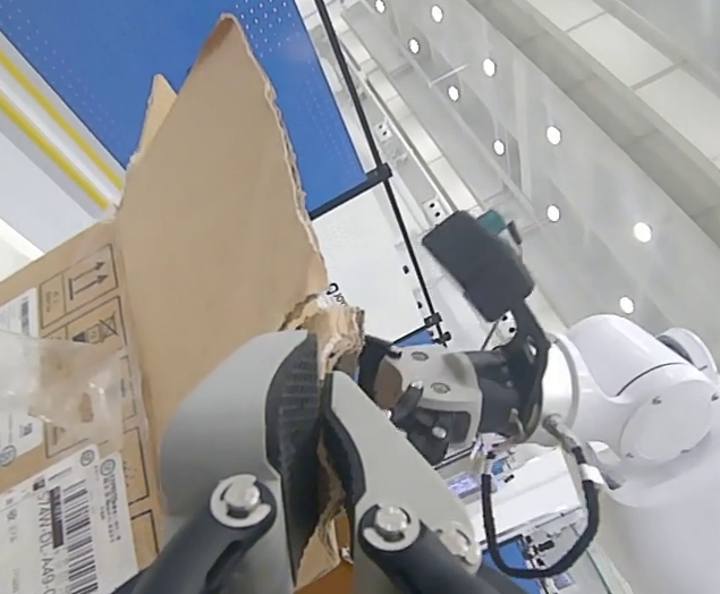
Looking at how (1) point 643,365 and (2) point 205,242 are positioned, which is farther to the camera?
(1) point 643,365

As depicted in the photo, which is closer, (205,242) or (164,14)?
(205,242)

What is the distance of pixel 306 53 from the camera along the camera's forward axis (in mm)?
2276

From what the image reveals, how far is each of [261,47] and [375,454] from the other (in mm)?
2349

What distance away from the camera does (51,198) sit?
76.04 inches

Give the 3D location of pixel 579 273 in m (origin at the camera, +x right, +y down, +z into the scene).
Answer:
(3.240, -0.322, 8.383)

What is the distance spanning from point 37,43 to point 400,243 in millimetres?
1950

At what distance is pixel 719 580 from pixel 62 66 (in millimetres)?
2381

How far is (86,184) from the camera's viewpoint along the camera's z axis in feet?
7.28

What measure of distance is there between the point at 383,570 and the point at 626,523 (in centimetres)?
37.8

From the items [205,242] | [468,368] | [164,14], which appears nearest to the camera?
[205,242]

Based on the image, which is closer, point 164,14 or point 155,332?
point 155,332

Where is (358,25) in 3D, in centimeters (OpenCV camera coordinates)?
(-4.7, -489.4, 1058.2)

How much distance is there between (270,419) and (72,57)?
235.6cm

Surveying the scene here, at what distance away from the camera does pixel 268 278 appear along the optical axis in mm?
176

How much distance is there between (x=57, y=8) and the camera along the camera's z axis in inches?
74.60

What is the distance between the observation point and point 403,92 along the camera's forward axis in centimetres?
998.5

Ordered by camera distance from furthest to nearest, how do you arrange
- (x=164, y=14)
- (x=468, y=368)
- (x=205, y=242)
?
(x=164, y=14), (x=468, y=368), (x=205, y=242)

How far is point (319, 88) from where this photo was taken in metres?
2.40

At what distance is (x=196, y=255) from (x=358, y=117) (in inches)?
97.40

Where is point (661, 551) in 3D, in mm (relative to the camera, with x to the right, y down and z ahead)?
(217, 181, 375)

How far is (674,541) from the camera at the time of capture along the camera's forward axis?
0.37m

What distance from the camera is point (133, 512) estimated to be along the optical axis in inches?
7.61
